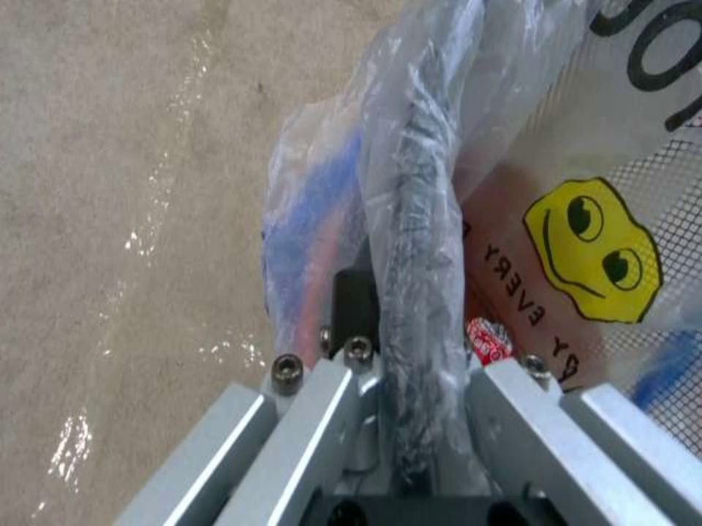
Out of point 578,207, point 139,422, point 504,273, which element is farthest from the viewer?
point 139,422

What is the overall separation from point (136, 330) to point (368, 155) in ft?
1.374

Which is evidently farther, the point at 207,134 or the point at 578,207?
the point at 207,134

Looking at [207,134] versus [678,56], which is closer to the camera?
[678,56]

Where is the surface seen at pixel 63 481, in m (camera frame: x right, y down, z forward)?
(-0.293, 0.167, 0.363)

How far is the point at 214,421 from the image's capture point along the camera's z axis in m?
0.080

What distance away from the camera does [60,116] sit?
502mm

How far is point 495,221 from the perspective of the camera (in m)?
0.226

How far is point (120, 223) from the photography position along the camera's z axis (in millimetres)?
467

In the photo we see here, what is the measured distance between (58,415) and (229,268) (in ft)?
0.701

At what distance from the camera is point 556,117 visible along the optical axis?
172 mm

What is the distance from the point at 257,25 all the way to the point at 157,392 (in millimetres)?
495

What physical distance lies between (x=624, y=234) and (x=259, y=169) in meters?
0.463

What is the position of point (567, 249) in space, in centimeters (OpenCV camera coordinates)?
(12.3, -0.6, 20.6)

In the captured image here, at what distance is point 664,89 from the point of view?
14.3cm

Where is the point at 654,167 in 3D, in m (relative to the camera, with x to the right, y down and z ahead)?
(0.137, -0.032, 0.163)

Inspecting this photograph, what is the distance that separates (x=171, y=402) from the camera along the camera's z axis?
408 mm

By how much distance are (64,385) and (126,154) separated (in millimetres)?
242

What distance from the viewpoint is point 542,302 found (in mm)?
227

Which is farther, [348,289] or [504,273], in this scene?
[504,273]

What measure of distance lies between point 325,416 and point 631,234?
18.2cm

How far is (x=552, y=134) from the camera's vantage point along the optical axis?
0.584 ft

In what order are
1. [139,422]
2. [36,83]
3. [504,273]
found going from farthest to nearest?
[36,83] → [139,422] → [504,273]
